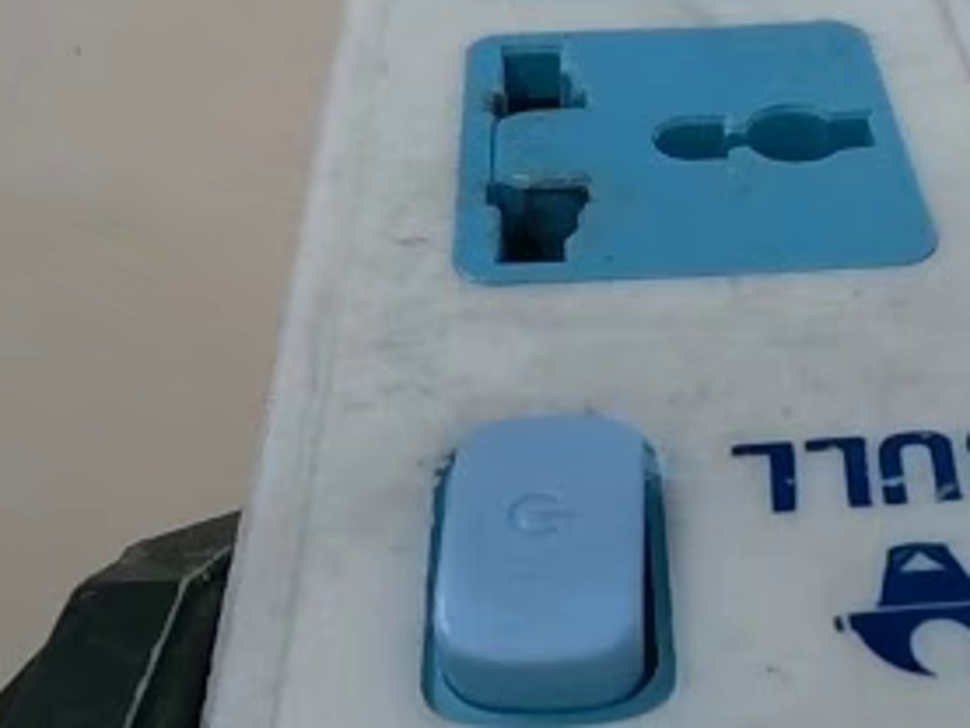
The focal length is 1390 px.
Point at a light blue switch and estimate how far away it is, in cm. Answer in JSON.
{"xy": [548, 551], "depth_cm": 6.9}
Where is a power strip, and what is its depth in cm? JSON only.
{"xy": [758, 715], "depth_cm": 6.6}
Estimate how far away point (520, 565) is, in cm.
6.9
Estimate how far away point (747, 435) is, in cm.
7.9
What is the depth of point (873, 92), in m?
0.106
